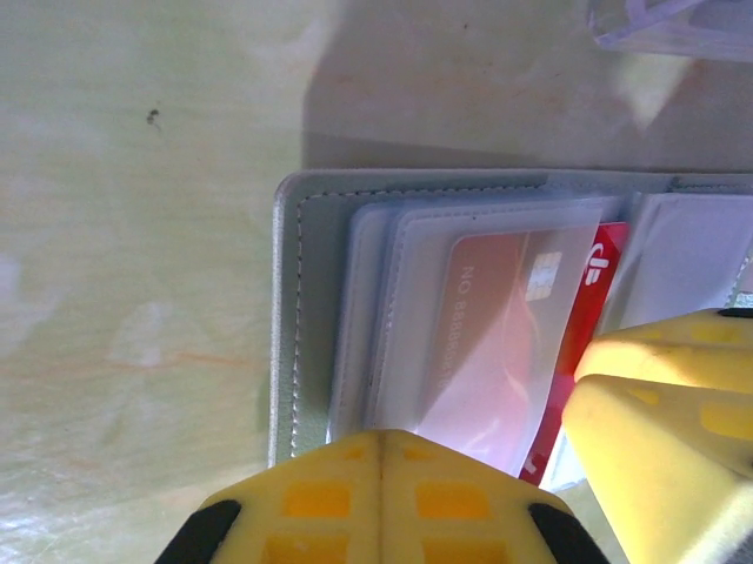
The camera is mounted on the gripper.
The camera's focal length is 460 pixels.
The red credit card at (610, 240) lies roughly 67 mm from the fingertips.
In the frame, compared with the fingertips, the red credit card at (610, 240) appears higher.
